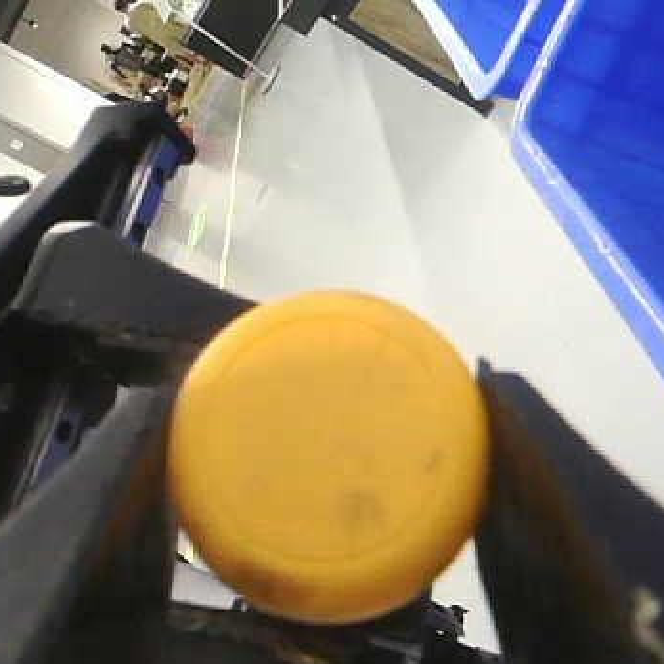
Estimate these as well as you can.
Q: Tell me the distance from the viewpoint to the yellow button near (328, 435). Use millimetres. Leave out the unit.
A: 102
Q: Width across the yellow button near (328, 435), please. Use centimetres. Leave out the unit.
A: 3.2
